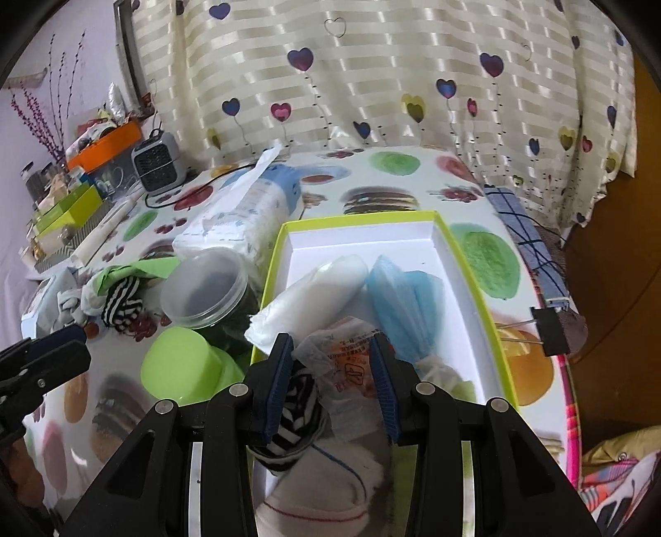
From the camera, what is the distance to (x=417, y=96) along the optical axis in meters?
0.447

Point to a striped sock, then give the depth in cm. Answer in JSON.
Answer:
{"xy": [298, 405], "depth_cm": 12.9}

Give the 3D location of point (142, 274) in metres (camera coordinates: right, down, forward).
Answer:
(-0.224, -0.003, 0.246)

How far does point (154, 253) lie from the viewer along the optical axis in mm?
304

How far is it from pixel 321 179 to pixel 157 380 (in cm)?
34.6

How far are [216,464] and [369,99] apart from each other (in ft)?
2.079

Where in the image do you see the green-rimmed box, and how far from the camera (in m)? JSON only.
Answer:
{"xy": [471, 289], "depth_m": 0.166}

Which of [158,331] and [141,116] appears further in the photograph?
[141,116]

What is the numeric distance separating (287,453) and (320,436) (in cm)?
2.0

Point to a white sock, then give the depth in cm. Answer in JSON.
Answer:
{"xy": [322, 492], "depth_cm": 8.1}

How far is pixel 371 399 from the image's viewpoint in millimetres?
120

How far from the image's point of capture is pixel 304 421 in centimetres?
12.4

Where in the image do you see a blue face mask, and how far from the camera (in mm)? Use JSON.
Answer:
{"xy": [409, 298], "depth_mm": 156}

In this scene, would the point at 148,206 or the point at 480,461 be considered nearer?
the point at 480,461

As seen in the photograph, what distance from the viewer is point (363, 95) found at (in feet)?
1.523

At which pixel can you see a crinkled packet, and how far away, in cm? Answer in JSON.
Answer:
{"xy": [347, 364], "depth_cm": 12.8}

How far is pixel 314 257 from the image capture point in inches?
9.68

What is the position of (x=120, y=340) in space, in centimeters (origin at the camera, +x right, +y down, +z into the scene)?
(-23.1, 7.1, 20.4)

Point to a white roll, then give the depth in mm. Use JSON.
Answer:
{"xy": [318, 285], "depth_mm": 166}

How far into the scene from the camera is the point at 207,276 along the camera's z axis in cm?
16.6

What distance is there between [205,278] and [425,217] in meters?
0.201

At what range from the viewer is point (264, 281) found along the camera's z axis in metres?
0.196

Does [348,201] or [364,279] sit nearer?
[364,279]
